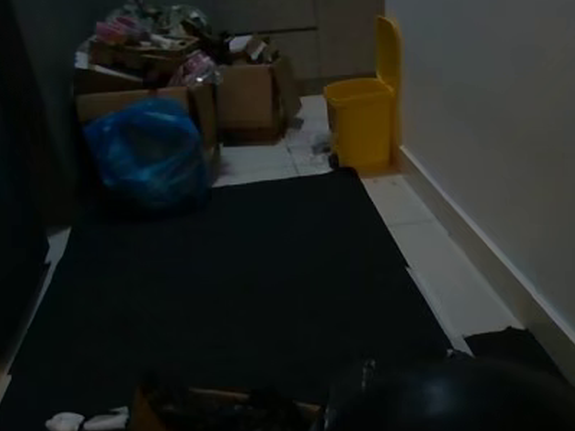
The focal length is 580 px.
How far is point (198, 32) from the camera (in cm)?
206.5
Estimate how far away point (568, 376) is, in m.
1.005
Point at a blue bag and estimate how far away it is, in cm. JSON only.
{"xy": [166, 163], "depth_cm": 160.1}
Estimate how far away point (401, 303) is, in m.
1.241
